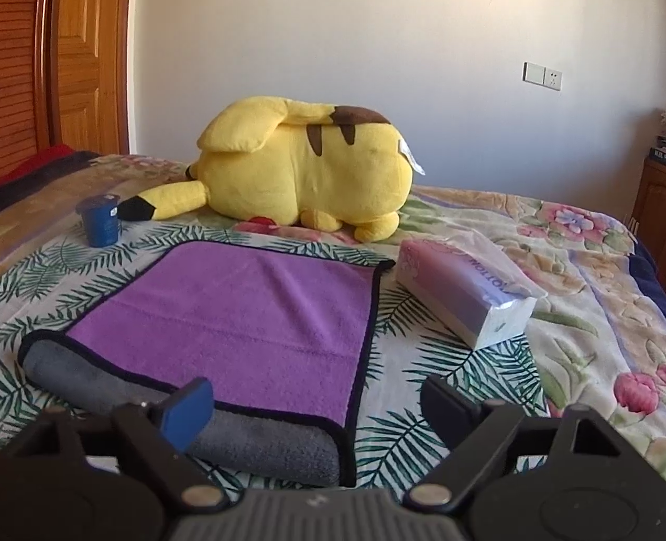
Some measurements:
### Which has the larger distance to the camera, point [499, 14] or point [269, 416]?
The farther one is point [499, 14].

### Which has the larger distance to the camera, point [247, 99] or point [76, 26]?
The farther one is point [76, 26].

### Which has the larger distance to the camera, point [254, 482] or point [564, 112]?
The farther one is point [564, 112].

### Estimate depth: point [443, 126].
Approximately 140.5 centimetres.

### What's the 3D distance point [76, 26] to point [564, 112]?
Just about 199.4 centimetres.

